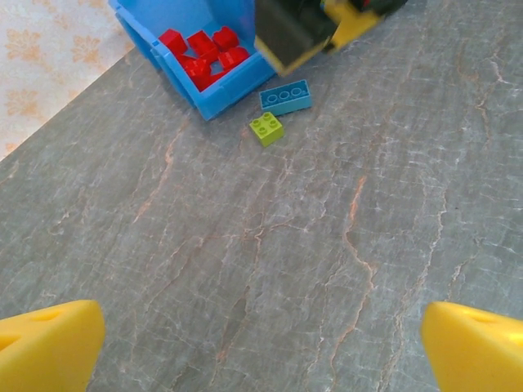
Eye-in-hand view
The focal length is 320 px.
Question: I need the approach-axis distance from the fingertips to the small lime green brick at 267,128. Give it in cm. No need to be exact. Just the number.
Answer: 33

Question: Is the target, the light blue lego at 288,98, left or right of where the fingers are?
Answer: right

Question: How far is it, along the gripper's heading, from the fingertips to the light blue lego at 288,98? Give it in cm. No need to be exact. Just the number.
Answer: 36

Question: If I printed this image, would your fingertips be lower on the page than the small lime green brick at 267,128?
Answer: yes

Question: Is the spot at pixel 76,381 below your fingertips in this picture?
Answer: yes

